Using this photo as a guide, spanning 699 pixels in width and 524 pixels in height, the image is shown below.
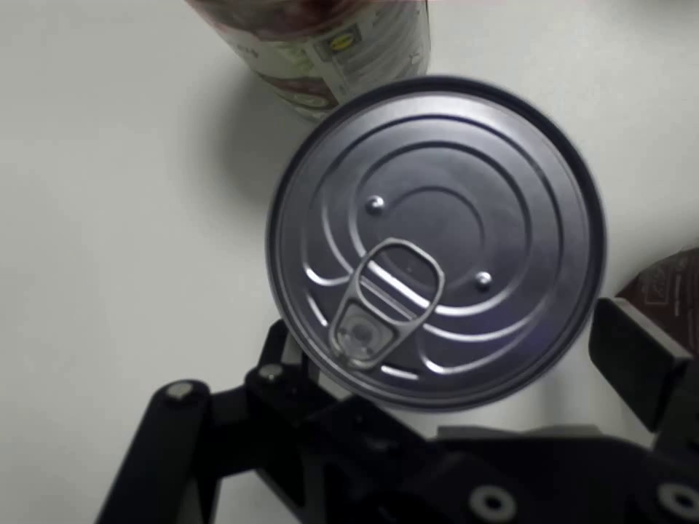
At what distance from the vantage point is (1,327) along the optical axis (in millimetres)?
252

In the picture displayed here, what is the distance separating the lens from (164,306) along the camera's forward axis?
0.23 metres

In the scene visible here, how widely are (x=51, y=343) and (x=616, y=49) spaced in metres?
0.29

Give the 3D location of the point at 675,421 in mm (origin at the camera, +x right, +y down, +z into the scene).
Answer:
(60, 29, 90)

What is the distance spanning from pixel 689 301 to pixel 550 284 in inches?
2.03

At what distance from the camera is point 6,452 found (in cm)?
25.1

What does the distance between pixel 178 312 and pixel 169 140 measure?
0.266ft

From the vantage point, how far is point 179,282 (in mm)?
234

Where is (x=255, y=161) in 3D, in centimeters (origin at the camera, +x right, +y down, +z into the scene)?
(-4.3, -4.6, 22.7)

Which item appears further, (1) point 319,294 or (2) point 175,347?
(2) point 175,347

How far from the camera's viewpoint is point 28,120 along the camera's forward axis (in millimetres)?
251

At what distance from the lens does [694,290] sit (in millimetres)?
147

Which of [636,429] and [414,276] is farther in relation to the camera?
[636,429]

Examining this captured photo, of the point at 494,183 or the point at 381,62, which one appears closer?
the point at 494,183

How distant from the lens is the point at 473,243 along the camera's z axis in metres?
0.14

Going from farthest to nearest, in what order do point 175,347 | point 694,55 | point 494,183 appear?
point 175,347 > point 694,55 > point 494,183

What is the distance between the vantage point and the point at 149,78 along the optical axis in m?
0.24

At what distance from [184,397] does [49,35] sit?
231mm

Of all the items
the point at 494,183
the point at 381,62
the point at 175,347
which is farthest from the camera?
the point at 175,347

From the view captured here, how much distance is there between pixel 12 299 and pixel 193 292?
3.82 inches

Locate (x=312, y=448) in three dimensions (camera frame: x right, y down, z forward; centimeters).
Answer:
(-0.7, 3.4, 9.2)

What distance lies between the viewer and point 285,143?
0.23m

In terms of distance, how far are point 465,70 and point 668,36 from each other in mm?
79
